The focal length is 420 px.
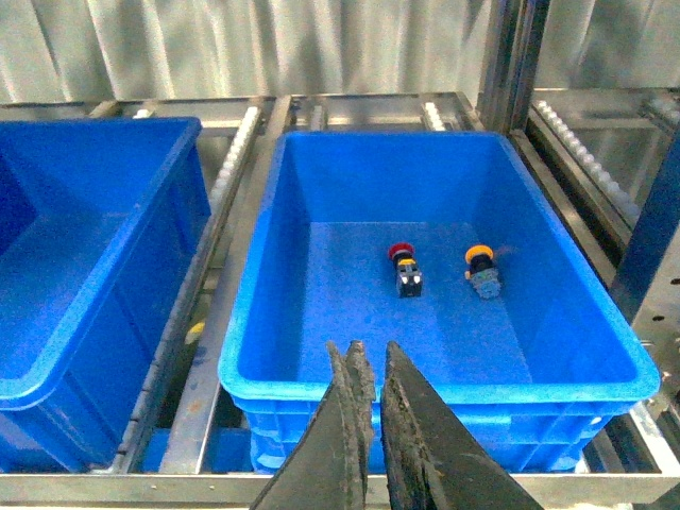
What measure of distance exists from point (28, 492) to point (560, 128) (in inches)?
45.49

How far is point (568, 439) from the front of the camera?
13.86 inches

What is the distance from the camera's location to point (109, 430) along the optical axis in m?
0.43

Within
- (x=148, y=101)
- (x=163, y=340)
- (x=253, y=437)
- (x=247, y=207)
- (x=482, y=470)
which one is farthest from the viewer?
(x=148, y=101)

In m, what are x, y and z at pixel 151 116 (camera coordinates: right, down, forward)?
(-0.513, -0.391, 1.140)

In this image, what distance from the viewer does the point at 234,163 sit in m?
0.95

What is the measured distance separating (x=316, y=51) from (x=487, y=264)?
0.82 metres

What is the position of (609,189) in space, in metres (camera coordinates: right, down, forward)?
(0.525, -0.138, 0.819)

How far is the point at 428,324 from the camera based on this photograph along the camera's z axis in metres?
0.56

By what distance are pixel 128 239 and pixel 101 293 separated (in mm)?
74

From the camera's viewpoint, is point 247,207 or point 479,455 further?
point 247,207

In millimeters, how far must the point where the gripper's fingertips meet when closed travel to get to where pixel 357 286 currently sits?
522

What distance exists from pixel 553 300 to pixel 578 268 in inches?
2.16

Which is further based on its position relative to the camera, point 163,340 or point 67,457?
point 163,340

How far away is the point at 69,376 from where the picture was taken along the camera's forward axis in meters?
0.36

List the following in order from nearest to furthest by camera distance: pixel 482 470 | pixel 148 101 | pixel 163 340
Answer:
1. pixel 482 470
2. pixel 163 340
3. pixel 148 101

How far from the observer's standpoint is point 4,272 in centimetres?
65.4

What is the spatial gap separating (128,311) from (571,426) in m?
0.44

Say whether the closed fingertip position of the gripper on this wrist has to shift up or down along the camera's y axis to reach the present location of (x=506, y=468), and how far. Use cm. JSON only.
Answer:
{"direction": "down", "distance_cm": 17.6}

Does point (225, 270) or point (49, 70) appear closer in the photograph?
point (225, 270)

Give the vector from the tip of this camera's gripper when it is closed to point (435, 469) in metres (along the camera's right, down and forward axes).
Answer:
(0.006, 0.009, -0.037)

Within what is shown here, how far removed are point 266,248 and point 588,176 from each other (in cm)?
75.7

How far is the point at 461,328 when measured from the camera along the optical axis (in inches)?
21.79

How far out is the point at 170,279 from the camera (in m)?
0.59

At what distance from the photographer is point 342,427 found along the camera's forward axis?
0.07 meters

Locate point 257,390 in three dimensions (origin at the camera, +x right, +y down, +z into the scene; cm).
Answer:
(-6.0, 9.5, 30.8)

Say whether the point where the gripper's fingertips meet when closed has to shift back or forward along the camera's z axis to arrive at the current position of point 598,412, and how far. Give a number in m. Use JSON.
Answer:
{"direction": "forward", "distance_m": 0.219}
